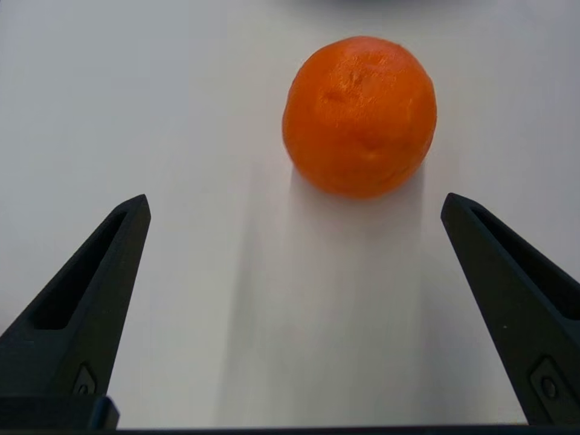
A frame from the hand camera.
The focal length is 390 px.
Question: Of point <215, 264> and the orange @ <360, 115>, which one is farther from the camera?
Answer: Point <215, 264>

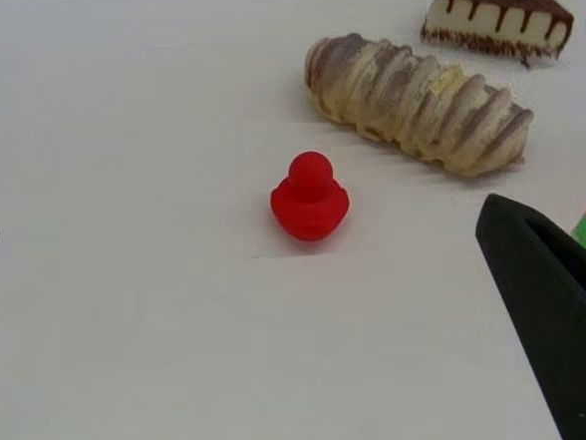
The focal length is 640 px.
Question: Of point <570, 410> and the red duck @ <310, 198>, which one is farther from the camera?
Answer: The red duck @ <310, 198>

